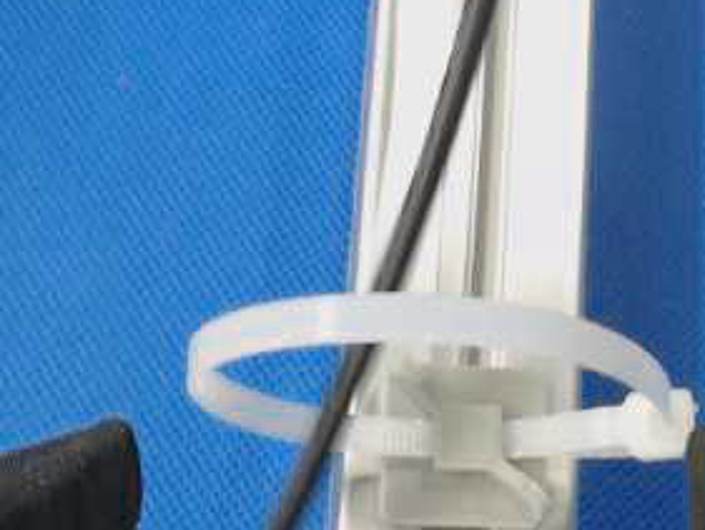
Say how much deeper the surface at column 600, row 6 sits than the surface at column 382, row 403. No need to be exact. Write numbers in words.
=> sixty-three millimetres
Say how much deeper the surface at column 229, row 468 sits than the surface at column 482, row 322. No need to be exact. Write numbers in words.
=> seventy-two millimetres
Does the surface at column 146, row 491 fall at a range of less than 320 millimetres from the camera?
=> yes
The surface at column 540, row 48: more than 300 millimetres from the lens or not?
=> no
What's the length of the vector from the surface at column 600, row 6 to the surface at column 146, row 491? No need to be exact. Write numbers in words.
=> one hundred three millimetres
